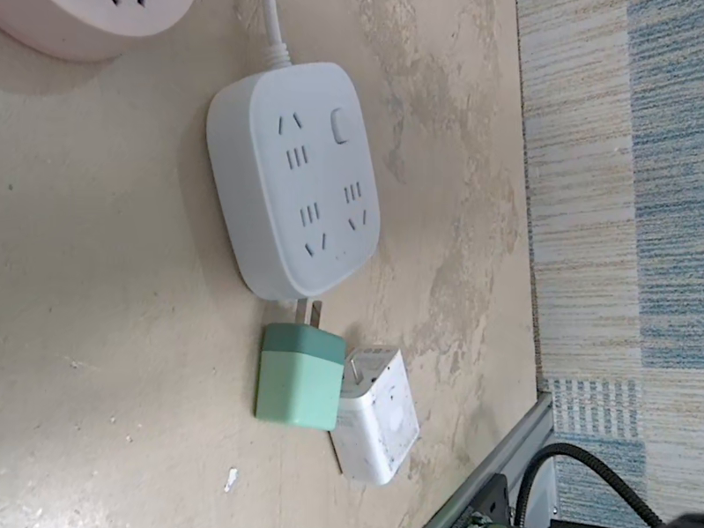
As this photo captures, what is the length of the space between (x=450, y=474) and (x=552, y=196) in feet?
1.242

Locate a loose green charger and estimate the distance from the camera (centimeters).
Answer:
(300,387), 27.4 centimeters

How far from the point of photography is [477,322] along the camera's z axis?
0.548 m

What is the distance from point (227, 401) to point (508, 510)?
1.374 feet

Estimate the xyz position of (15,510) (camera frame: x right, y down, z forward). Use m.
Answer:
(-0.111, 0.076, 0.178)

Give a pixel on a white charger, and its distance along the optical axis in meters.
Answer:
(377, 416), 0.319 meters

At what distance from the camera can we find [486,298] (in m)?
0.574

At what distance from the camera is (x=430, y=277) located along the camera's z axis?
0.464 metres

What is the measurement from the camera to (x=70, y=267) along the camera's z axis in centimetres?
20.4

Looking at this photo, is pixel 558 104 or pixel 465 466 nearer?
pixel 465 466

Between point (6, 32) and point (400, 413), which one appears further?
point (400, 413)

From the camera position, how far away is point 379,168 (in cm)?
40.5

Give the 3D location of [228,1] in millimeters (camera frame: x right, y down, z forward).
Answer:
(-59, -113, 287)

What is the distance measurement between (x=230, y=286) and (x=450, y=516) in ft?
0.956

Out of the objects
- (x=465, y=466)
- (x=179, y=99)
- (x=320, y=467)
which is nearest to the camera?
(x=179, y=99)

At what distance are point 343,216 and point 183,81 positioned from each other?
3.80 inches

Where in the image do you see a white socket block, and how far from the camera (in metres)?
(296, 187), 0.272 metres

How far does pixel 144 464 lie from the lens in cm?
22.3

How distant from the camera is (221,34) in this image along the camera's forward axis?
0.282 metres

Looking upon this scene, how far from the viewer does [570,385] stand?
0.741 metres
